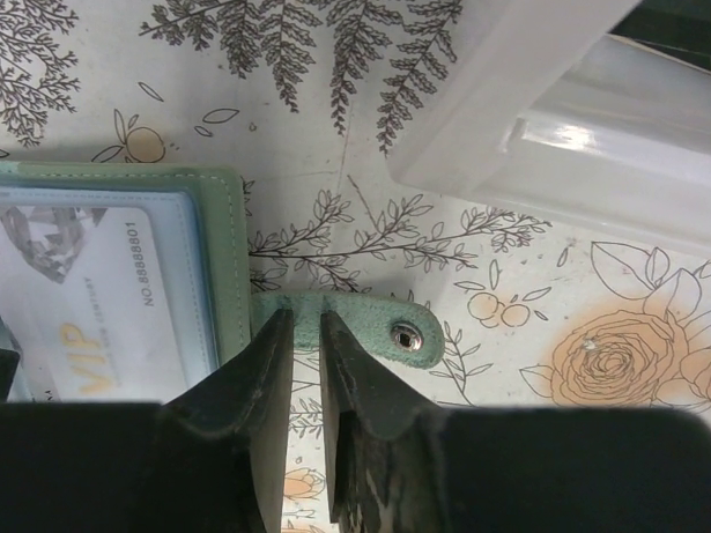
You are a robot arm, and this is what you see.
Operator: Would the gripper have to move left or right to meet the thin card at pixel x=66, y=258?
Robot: left
